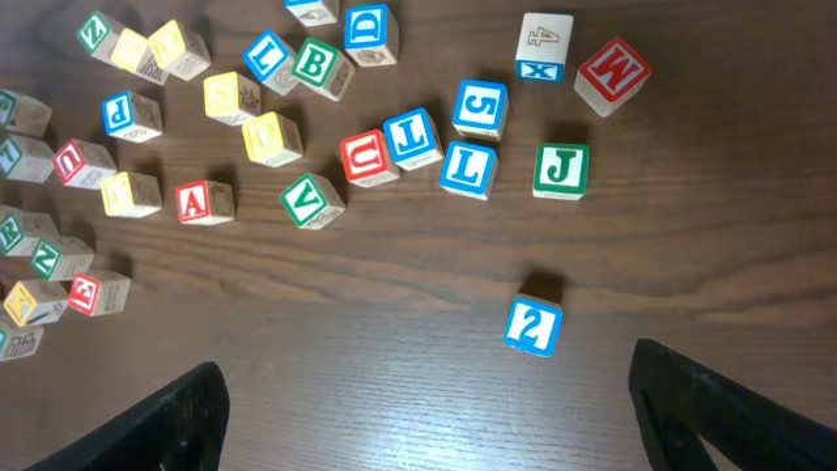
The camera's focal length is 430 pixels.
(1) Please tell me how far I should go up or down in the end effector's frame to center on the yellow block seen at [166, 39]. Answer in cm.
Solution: Shift 7.2 cm up.
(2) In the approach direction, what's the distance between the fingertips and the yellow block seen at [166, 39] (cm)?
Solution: 29.9 cm along the approach axis.
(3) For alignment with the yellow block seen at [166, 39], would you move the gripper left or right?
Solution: Hmm, left.
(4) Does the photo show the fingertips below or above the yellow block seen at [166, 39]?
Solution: In the photo, the fingertips are below the yellow block seen at [166, 39].
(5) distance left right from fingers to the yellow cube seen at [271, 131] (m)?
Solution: Maybe 0.106 m to the left.
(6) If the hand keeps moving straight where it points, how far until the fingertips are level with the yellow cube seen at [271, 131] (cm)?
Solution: 23.9 cm from the fingertips.
